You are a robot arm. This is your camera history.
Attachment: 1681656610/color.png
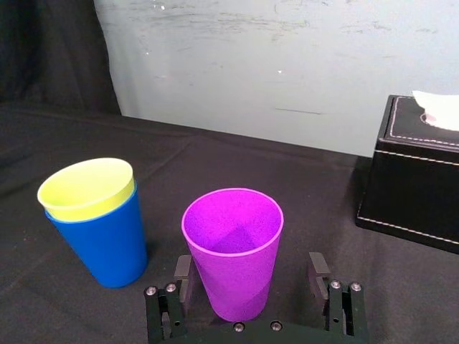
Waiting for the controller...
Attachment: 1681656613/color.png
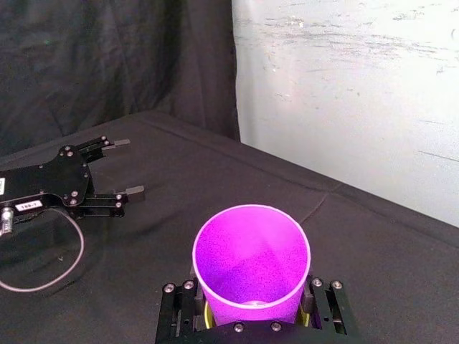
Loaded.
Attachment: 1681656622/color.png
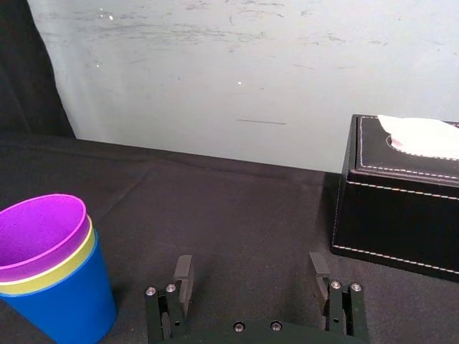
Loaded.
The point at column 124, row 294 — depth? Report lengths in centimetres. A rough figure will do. 25 cm
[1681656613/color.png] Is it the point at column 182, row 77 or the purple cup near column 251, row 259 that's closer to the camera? the purple cup near column 251, row 259
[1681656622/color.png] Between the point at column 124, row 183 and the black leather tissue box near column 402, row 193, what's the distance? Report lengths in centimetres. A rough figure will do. 33 cm
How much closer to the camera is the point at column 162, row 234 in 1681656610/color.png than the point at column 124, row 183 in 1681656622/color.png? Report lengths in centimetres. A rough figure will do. 11 cm
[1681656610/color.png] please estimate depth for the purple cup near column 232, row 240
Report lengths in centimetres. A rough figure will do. 22 cm
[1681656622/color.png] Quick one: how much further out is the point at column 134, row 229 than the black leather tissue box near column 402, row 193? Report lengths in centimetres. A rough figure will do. 10 cm
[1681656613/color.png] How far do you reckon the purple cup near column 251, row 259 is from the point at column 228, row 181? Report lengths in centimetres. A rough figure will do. 28 cm
